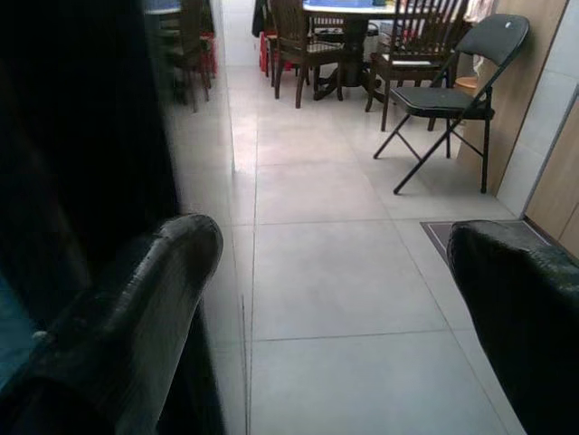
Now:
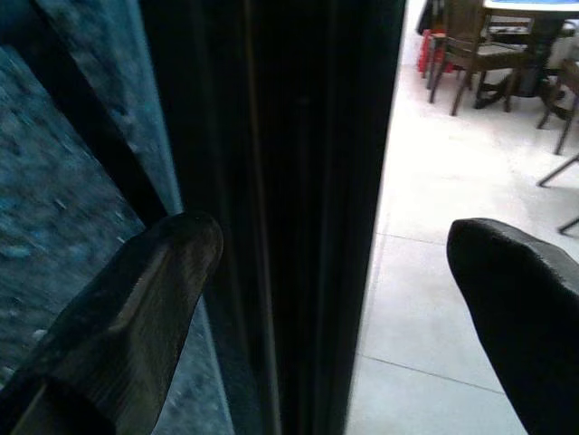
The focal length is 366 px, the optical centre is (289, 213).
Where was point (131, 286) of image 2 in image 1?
on the gripper
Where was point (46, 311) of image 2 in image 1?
out of view
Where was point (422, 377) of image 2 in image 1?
[310, 342]
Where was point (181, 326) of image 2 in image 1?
on the gripper
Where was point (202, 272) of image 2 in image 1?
on the gripper
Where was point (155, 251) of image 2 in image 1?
on the gripper
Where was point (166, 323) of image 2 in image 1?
on the gripper
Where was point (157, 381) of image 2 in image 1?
on the gripper
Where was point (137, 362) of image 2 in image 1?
on the gripper
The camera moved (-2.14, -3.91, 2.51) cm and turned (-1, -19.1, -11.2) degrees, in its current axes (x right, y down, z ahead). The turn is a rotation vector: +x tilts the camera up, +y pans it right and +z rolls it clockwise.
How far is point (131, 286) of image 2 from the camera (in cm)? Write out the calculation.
In image 1: it moves with the camera, so can't triangulate
Depth by eye ≈ 6.2 cm
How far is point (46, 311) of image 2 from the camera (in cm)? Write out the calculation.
In image 1: out of view, so can't triangulate
Depth by eye ≈ 11.3 cm
